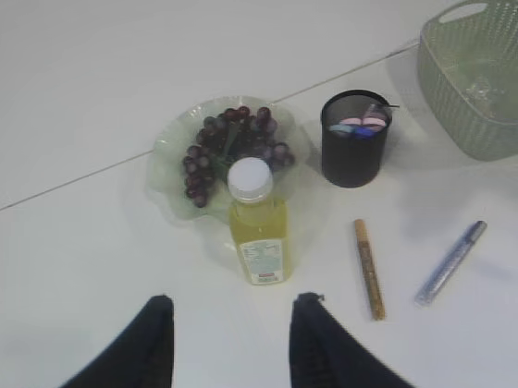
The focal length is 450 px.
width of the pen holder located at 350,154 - 7.3 centimetres.
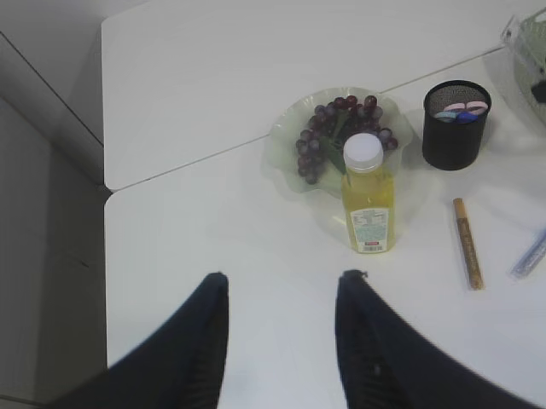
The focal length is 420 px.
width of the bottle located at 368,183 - 5.7 centimetres.
